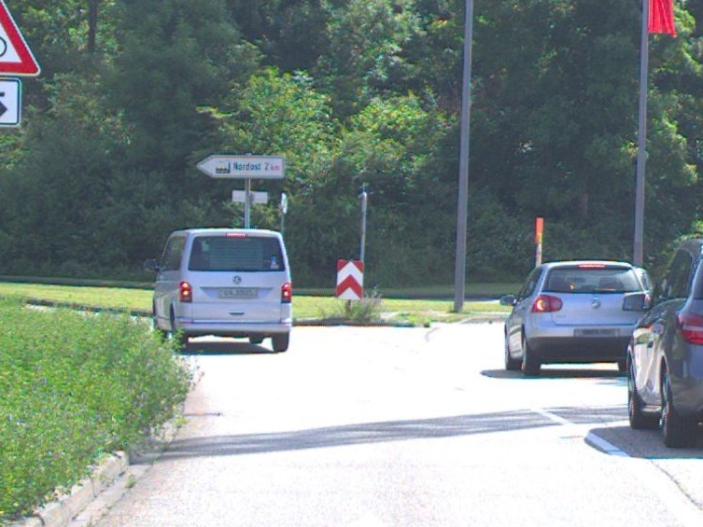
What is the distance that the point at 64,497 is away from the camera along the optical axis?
15038 millimetres

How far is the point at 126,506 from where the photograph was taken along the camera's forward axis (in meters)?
19.2

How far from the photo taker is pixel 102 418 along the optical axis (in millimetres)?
19749

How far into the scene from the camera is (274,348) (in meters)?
50.0

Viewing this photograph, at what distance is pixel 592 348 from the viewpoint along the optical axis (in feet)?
130
